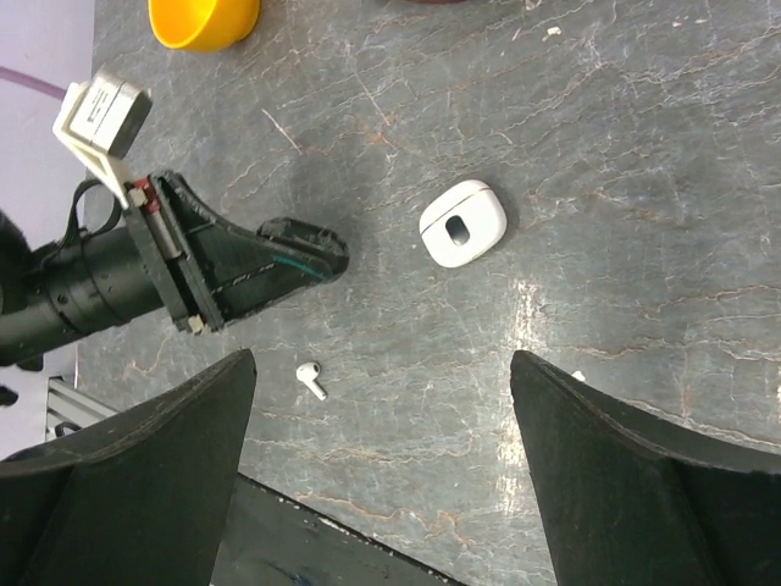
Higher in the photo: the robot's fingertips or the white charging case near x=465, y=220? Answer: The white charging case near x=465, y=220 is higher in the photo.
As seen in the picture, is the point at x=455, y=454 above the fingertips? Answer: No.
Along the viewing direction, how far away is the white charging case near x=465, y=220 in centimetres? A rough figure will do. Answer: Somewhere near 29 centimetres.
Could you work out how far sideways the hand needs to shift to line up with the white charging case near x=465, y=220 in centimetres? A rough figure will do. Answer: Estimate: 5 centimetres right.
